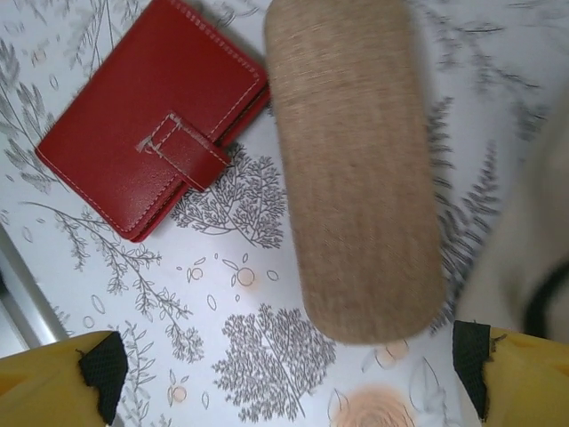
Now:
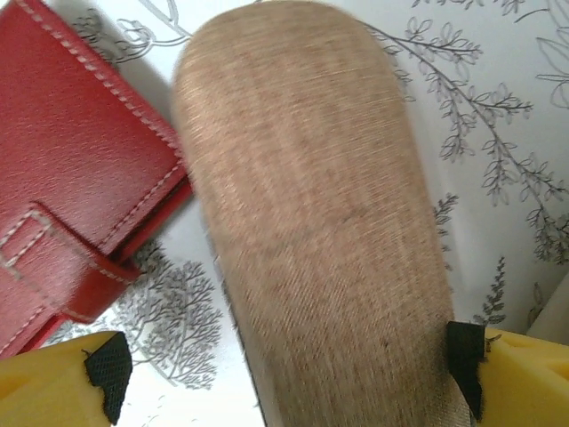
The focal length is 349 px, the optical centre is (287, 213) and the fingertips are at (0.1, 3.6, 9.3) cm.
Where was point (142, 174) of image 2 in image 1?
[234, 90]
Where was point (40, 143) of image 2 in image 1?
[175, 74]
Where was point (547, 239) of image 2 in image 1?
[524, 123]
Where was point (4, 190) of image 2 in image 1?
[155, 103]
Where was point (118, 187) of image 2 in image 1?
[220, 98]
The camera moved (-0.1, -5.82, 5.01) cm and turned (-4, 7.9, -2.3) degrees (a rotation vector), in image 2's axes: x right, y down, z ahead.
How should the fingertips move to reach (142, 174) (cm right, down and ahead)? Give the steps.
Match in image 1: (234, 90)
Lens distortion: small
With the camera's turn undone = (234, 90) rotated by (4, -7.9, 2.3) degrees = (187, 54)
Disparity in y = 54 - 174 = -120 px
Pixels from centre = 54 - 213 = -159 px
Depth = (focal length × move down - pixels from centre × move ahead) / disparity = (349 × (-5.82) - (-159) × 5.01) / (-120) = (-2031.18 - (-796.59)) / (-120) = -1234.59 / (-120) = 10.3 cm
Right of the camera = (x - centre x) × depth / focal length = (142 - 287) × 10.3 / 349 = -4.3 cm
Down from the camera = (y - centre y) × depth / focal length = (174 - 213) × 10.3 / 349 = -1.2 cm
From the fingertips = (right, down, depth) - fingertips = (-4.3, -1.2, 10.3) - (0.1, 3.6, 9.3) = (-4.4, -4.8, 1.0) cm
If I closed now, would that point be between the fingertips? no
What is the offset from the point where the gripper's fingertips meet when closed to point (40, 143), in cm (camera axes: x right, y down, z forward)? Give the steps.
Match in image 1: (175, 74)
Lens distortion: small
With the camera's turn undone = (175, 74) rotated by (4, -7.9, 2.3) degrees = (121, 30)
Disparity in y = 30 - 143 = -113 px
Pixels from centre = 30 - 213 = -183 px
Depth = (focal length × move down - pixels from centre × move ahead) / disparity = (349 × (-5.82) - (-183) × 5.01) / (-113) = (-2031.18 - (-916.83)) / (-113) = -1114.35 / (-113) = 9.9 cm
Right of the camera ≈ -7.2 cm
Down from the camera ≈ -2.0 cm
From the fingertips = (right, down, depth) - fingertips = (-7.2, -2.0, 9.9) - (0.1, 3.6, 9.3) = (-7.3, -5.6, 0.6) cm
If I closed now, would that point be between the fingertips? no
